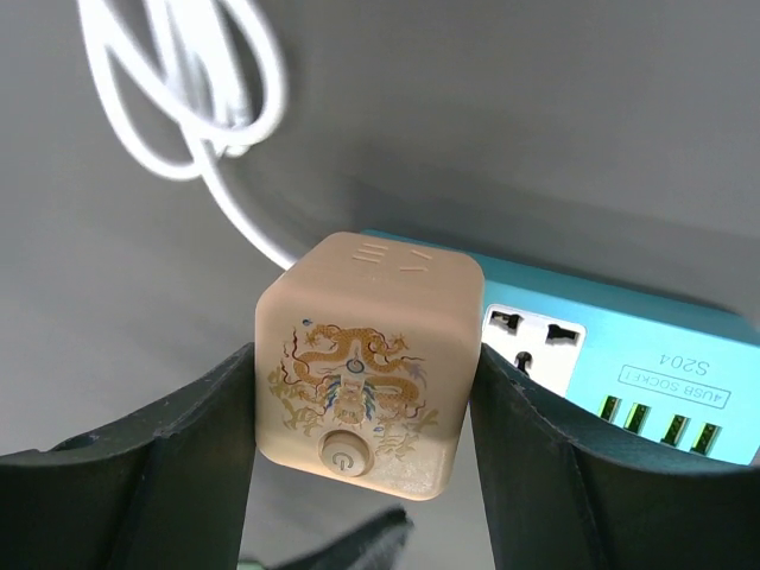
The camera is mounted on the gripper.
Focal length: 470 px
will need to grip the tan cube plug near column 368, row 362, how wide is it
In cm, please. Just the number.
5.6
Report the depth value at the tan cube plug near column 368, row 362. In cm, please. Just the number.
11.6
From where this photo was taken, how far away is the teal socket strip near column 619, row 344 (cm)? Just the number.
16.2
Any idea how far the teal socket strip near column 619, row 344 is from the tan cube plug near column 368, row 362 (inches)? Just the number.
3.9
